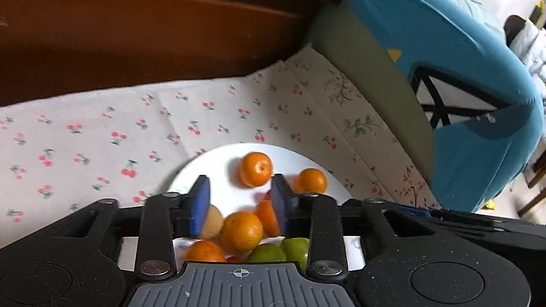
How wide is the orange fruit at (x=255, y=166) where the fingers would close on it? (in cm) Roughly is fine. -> Width-wise, the orange fruit at (x=255, y=166) comes in at 3 cm.
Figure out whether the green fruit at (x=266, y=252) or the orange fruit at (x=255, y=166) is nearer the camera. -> Of the green fruit at (x=266, y=252) and the orange fruit at (x=255, y=166), the one nearer the lens is the green fruit.
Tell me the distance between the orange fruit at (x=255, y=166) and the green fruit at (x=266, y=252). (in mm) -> The estimated distance from the green fruit at (x=266, y=252) to the orange fruit at (x=255, y=166) is 82 mm.
